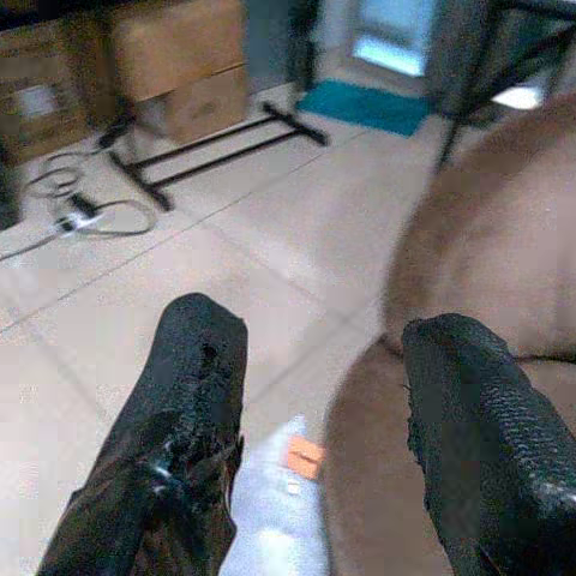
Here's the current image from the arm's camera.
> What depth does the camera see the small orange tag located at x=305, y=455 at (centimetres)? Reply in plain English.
The camera sees the small orange tag located at x=305, y=455 at a depth of 59.4 centimetres.
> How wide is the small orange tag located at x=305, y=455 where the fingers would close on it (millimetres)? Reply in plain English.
A gripper closing on the small orange tag located at x=305, y=455 needs an opening of about 43 millimetres.
